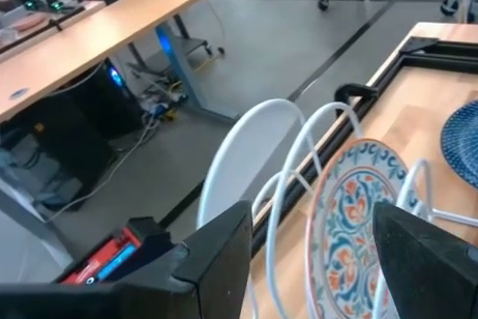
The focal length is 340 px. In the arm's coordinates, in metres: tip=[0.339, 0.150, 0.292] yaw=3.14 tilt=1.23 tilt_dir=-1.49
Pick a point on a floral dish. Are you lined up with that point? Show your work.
Floral dish: pixel (348, 225)
Going straight down, the gripper lands: below the picture
Error right in the picture ≈ 0.009 m
Error up in the picture ≈ 0.111 m
Picture right, in the arm's axes = (cos(yaw), sin(yaw)) = (cos(3.14), sin(3.14)) = (-1.000, 0.002)
Picture up, in the arm's axes = (-sin(yaw), cos(yaw)) = (-0.002, -1.000)
Move = error right × picture right + error up × picture up = 0.009 × (-1.000, 0.002) + 0.111 × (-0.002, -1.000) = (-0.009, -0.111) m
New position = tip + move = (0.339, 0.150) + (-0.009, -0.111) = (0.330, 0.039) m
Length of the move = √((-0.009)² + (-0.111)²) = 0.111 m
Lined up (within 0.02 m)? 0.111 ≥ 0.02, so no
